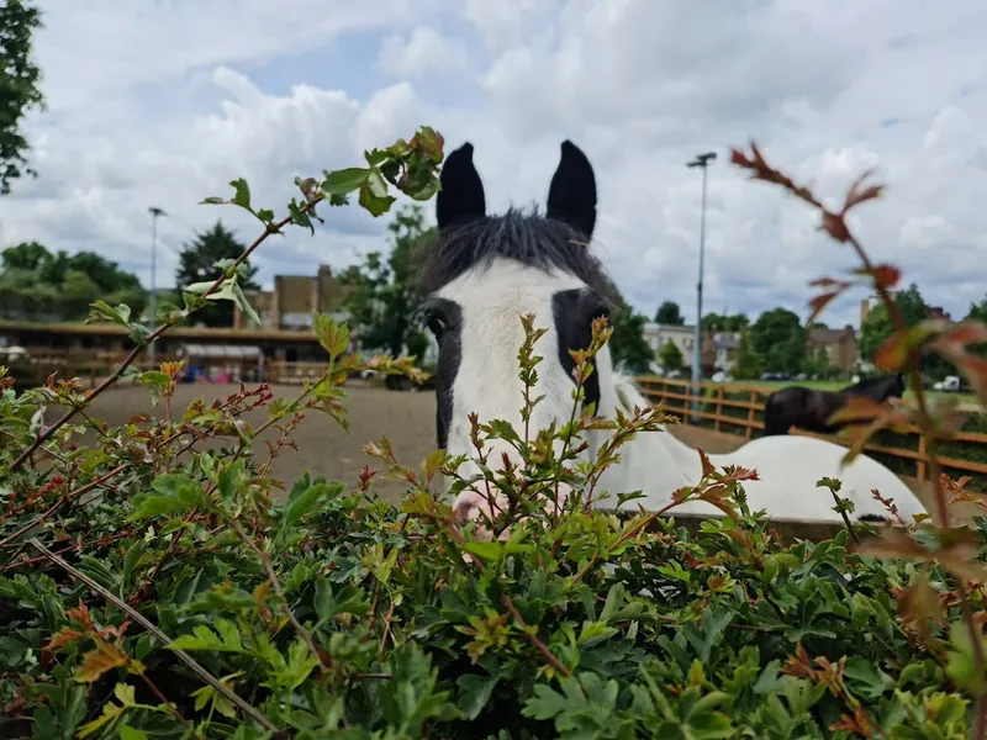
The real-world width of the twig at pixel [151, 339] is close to 0.2 in.
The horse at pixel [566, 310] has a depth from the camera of 53.4 in.
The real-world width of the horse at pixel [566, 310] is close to 19.6 in.
